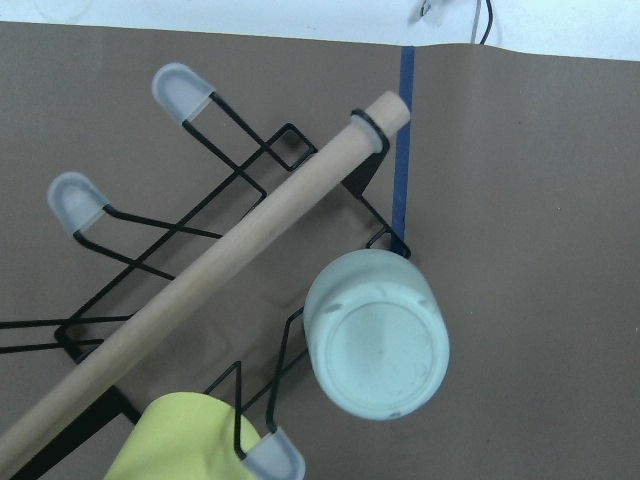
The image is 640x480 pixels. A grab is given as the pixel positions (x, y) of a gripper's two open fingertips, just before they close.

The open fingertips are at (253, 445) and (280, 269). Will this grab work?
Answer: No

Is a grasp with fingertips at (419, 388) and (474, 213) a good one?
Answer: No

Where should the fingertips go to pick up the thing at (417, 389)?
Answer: [[286, 327], [456, 328]]

